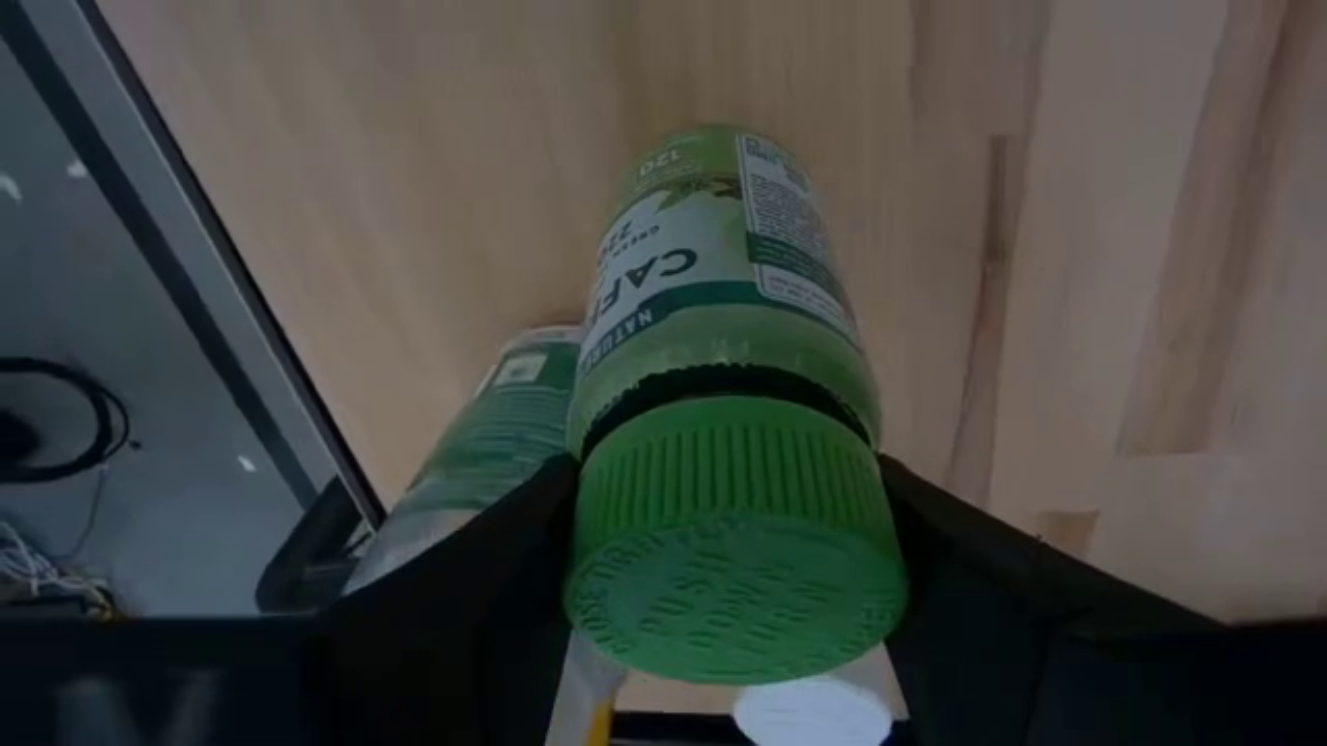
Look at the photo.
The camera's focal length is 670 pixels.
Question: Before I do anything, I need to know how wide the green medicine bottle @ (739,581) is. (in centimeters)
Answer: 4.6 cm

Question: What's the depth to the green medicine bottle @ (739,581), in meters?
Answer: 0.080 m

